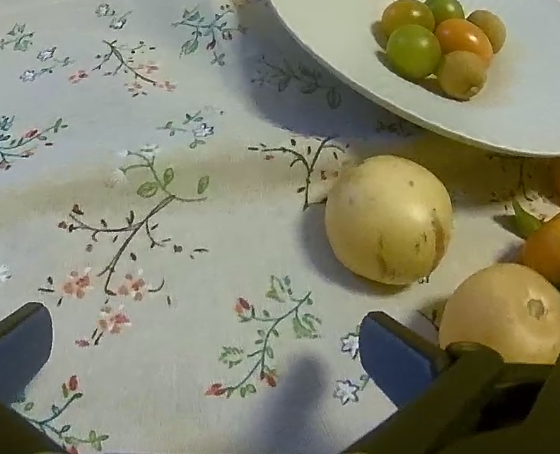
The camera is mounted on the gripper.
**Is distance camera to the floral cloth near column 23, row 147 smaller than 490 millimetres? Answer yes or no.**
yes

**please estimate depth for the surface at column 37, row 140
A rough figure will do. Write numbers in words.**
two hundred ten millimetres

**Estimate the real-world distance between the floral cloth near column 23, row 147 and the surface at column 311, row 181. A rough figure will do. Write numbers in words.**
one hundred twenty-five millimetres

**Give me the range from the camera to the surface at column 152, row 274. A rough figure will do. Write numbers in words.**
one hundred eighty-seven millimetres

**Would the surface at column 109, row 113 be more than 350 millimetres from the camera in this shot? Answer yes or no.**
no

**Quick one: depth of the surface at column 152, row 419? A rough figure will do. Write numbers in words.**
one hundred fifty-eight millimetres

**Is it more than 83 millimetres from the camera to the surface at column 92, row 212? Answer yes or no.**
yes

